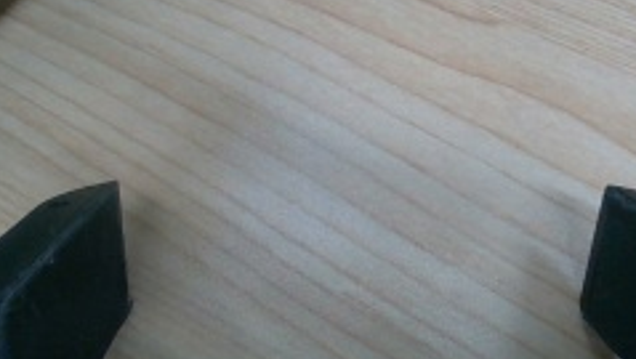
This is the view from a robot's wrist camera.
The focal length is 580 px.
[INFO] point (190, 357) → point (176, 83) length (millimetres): 58
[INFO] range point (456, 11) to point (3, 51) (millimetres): 102
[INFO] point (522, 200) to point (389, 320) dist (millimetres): 35
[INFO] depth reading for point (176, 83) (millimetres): 123
